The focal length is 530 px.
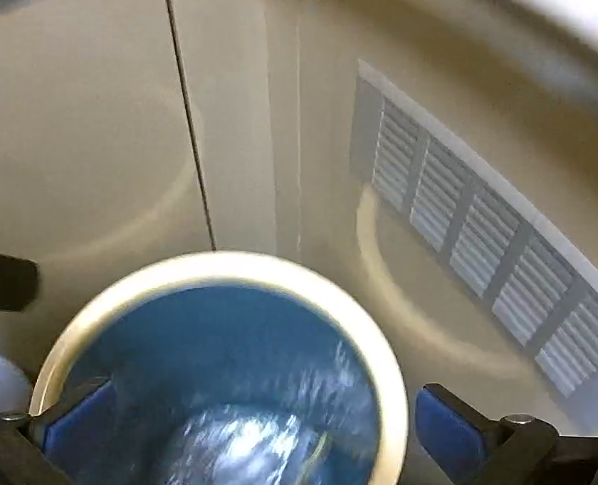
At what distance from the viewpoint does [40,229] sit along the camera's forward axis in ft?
1.24

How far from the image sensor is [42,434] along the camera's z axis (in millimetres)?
86

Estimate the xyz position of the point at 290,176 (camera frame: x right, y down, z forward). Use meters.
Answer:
(-0.007, -0.058, 0.460)

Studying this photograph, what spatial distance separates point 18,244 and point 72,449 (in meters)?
0.33

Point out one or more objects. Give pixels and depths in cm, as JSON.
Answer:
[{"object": "grey vent grille", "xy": [500, 243], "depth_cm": 25.8}]

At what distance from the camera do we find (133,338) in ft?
1.54

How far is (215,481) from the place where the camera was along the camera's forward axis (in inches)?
22.27

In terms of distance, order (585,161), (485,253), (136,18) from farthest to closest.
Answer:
(136,18)
(485,253)
(585,161)

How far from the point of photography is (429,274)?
1.096 ft

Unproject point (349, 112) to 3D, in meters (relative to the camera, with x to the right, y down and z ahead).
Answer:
(0.032, -0.082, 0.331)

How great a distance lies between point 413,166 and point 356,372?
197 mm

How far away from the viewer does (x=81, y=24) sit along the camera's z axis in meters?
0.29

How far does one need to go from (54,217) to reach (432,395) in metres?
0.34

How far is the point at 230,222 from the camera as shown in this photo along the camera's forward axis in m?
0.50

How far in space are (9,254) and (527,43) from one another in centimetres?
37.5

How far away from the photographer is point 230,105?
408 millimetres

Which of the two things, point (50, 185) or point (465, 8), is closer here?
point (465, 8)

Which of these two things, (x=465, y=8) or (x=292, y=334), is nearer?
(x=465, y=8)
